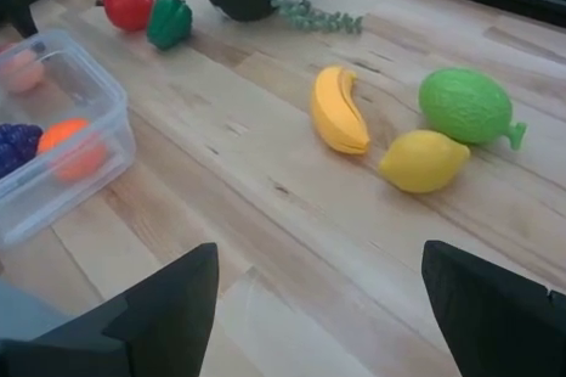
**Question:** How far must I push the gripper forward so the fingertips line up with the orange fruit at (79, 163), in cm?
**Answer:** 18.6 cm.

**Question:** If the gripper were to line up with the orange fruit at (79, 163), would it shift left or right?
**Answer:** Left.

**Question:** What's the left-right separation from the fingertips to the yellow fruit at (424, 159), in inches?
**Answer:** 3.2 in to the right.

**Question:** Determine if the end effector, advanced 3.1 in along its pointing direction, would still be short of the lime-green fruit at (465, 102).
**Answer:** Yes.

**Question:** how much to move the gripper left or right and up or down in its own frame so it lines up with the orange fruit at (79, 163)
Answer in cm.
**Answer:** 16.5 cm to the left, 3.0 cm down.

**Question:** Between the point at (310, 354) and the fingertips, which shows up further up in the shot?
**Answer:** The fingertips.

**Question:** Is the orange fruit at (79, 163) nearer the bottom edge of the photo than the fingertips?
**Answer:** No.

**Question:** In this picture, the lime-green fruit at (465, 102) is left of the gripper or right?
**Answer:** Right.

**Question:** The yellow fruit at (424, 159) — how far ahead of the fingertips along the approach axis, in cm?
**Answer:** 15.6 cm.

